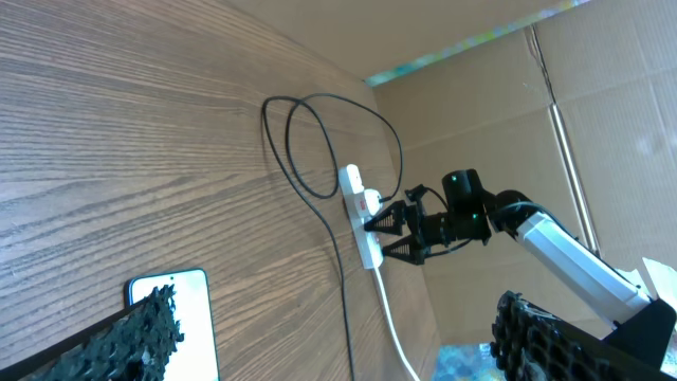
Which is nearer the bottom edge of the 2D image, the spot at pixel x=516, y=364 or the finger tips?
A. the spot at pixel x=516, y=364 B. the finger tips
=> A
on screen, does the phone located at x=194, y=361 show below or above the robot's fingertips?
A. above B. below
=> B
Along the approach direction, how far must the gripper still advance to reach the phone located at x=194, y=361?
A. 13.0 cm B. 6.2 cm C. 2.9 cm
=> A
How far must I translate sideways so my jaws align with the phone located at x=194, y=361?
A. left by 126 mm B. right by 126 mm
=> A
